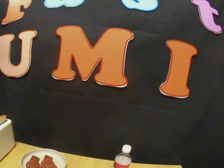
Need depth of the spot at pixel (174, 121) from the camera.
approx. 25.9 in
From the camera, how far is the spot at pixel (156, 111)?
approx. 26.1 in
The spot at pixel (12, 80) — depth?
approx. 28.1 in
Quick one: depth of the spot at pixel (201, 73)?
approx. 24.9 in
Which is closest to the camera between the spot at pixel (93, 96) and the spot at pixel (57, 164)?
the spot at pixel (57, 164)
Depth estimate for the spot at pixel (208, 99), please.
approx. 25.0 in
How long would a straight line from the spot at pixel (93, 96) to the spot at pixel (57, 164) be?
approx. 14.8 in
